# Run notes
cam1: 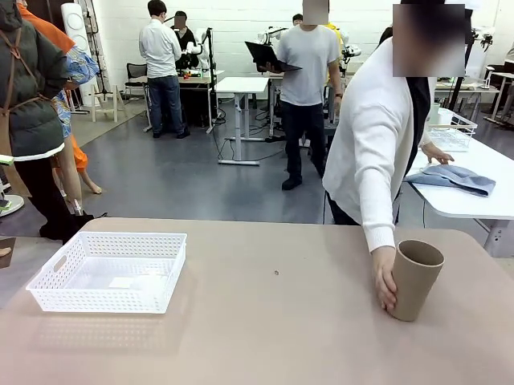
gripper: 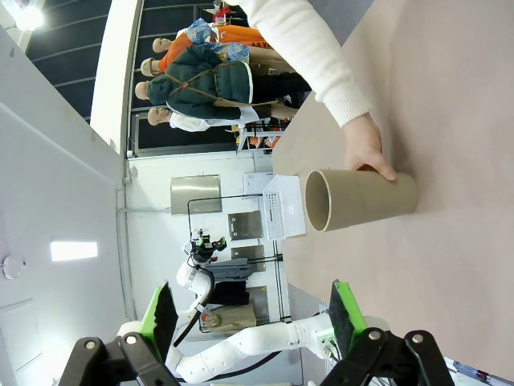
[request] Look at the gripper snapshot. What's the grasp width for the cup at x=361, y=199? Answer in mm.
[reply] 72 mm
